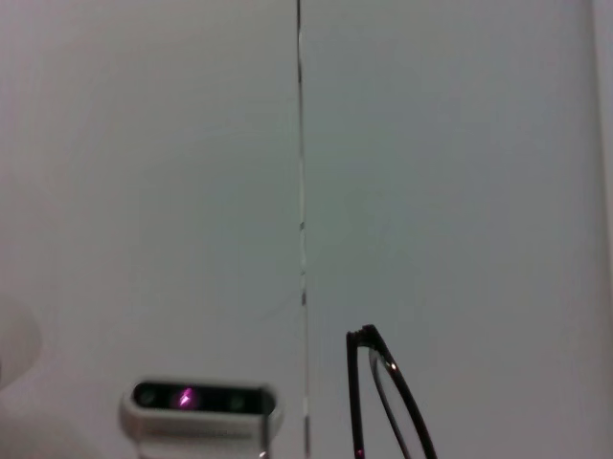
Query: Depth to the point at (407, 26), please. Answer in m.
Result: 0.608 m
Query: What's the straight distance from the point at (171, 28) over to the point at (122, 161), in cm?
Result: 14.1 cm
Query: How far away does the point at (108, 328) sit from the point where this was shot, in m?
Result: 0.555 m
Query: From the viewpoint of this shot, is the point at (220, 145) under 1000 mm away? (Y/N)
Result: Y
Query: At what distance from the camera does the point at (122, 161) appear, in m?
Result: 0.564 m
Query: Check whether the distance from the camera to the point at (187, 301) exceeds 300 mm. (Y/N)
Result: Y
